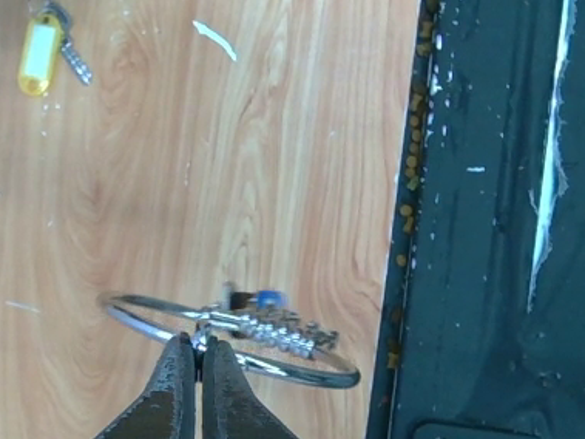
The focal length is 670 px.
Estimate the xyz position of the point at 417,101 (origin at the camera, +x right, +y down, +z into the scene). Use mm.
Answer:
(67, -64, 383)

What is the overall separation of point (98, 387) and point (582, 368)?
0.880ft

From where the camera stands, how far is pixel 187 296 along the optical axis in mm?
382

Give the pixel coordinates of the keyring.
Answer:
(227, 337)

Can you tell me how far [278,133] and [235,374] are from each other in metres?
0.28

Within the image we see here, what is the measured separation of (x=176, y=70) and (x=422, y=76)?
13.7 centimetres

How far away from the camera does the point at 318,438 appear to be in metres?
0.37

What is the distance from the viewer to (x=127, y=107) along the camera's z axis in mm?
389

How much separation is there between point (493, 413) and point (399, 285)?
0.08 m

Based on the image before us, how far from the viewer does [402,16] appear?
0.38m

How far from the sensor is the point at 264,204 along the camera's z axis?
38.2 cm

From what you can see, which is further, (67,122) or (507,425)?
(67,122)

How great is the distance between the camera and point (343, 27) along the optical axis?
0.38 m

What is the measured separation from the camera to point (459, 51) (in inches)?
14.96

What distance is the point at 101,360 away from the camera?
38.3 centimetres

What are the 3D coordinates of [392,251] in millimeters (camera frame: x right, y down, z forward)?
(54, 18, 382)
